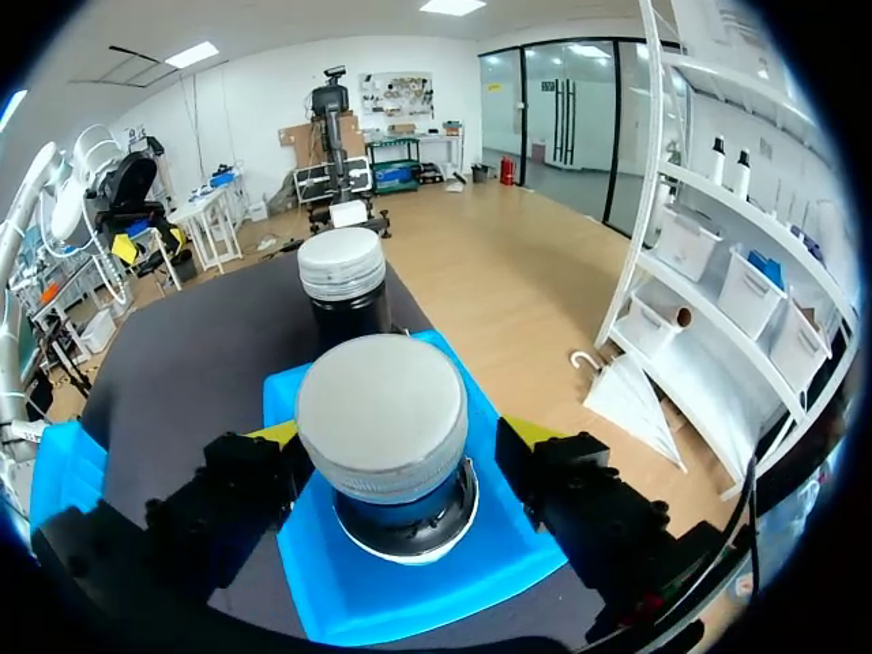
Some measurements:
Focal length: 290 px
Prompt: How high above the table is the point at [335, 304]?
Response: Approx. 18.1 centimeters.

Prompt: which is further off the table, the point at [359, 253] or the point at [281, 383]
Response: The point at [359, 253].

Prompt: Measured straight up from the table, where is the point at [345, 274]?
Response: Approx. 19.5 centimeters.

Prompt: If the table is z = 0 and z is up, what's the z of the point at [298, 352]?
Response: Approx. 0.0 centimeters.

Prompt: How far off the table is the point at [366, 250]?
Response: Approx. 20.1 centimeters.

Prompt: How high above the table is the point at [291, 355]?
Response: Approx. 0.0 centimeters.

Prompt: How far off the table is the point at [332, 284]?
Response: Approx. 19.1 centimeters.

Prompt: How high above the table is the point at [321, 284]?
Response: Approx. 19.1 centimeters.

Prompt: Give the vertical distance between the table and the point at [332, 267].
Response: Approx. 19.9 centimeters.

